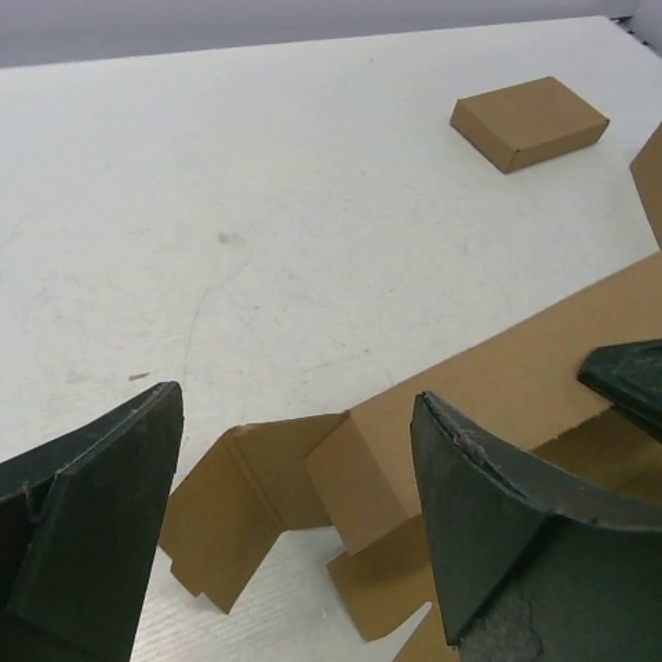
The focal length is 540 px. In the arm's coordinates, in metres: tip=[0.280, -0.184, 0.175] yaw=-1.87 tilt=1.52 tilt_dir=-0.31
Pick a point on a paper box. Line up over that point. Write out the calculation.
Paper box: pixel (338, 469)
Going straight down, the gripper lands at: (259, 550)
Offset right in the picture ≈ 0.029 m
Offset up in the picture ≈ 0.016 m
Picture right, in the arm's axes = (cos(yaw), sin(yaw)) = (cos(-1.87), sin(-1.87)) = (-0.295, -0.956)
Picture up, in the arm's axes = (-sin(yaw), cos(yaw)) = (0.956, -0.295)
Move = offset right × picture right + offset up × picture up = 0.029 × (-0.295, -0.956) + 0.016 × (0.956, -0.295) = (0.007, -0.032) m
Target = tip + move = (0.280, -0.184) + (0.007, -0.032) = (0.287, -0.216) m
Distance to move = √(0.007² + (-0.032)²) = 0.033 m
Already lined up (within 0.02 m)? 0.033 ≥ 0.02, so no
